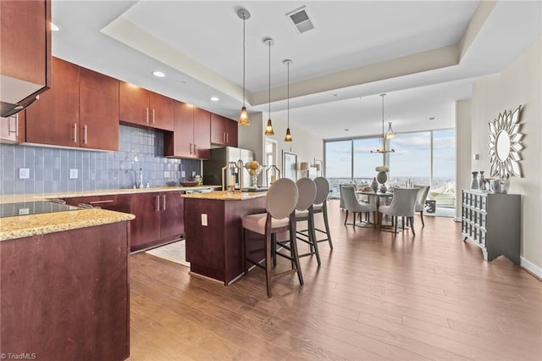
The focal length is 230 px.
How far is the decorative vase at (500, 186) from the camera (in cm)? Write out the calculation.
Edge pixels: (490, 184), (509, 184)
Physical size ≈ 26.1 cm
Apparent size = 509 − 490 = 19 px
Distance from the camera = focal length × physical size ÷ apparent size = 230 × 26.1 ÷ 19 = 315.9 cm
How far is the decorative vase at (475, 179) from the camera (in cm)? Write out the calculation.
Edge pixels: (474, 171), (474, 189)
Physical size ≈ 30.0 cm
Apparent size = 189 − 171 = 18 px
Distance from the camera = focal length × physical size ÷ apparent size = 230 × 30.0 ÷ 18 = 383.3 cm
